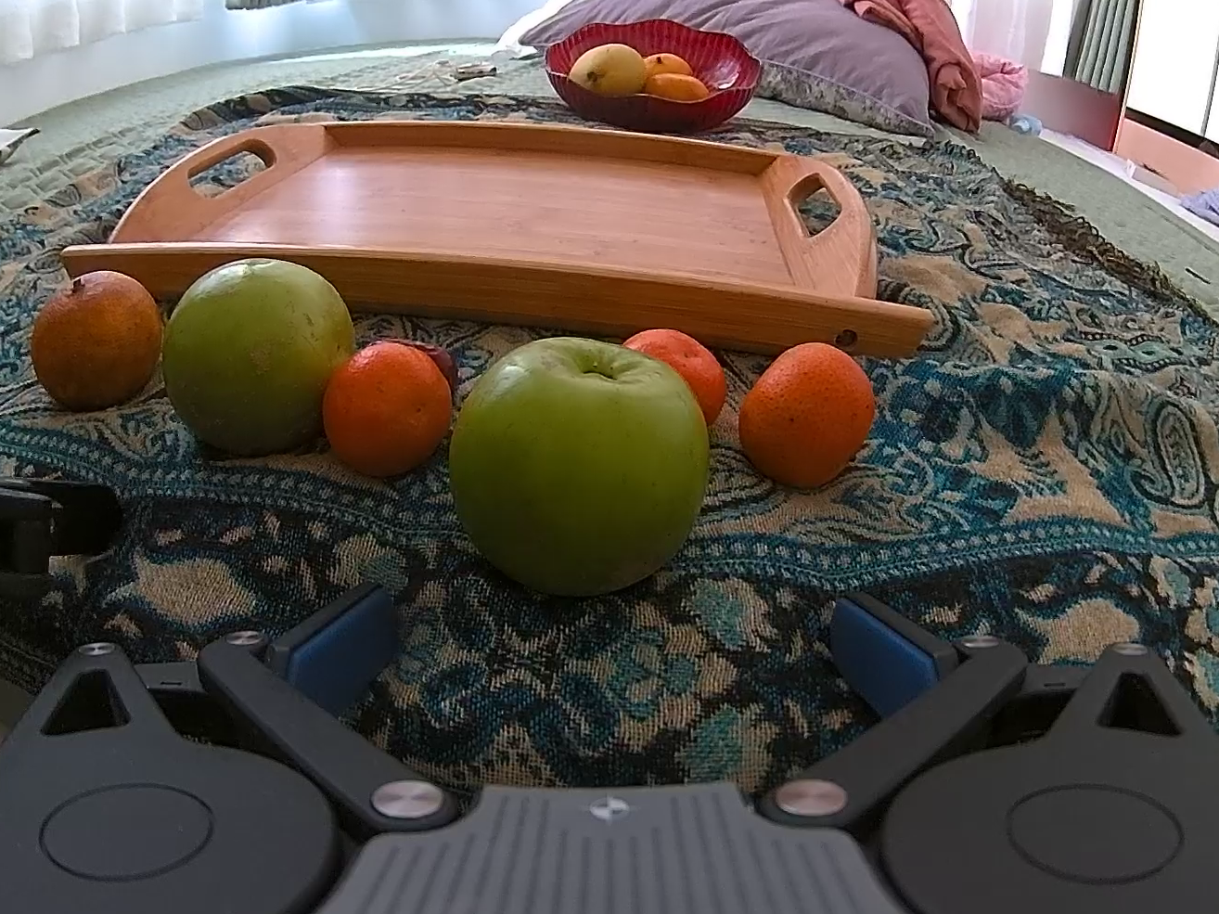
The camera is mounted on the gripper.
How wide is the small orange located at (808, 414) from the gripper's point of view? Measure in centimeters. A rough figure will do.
3
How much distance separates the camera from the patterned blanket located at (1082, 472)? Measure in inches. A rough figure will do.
7
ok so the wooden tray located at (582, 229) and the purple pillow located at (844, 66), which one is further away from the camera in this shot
purple pillow
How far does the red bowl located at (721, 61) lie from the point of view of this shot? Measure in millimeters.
648
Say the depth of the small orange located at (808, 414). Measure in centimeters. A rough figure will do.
17
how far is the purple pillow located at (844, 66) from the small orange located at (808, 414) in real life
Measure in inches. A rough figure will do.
35
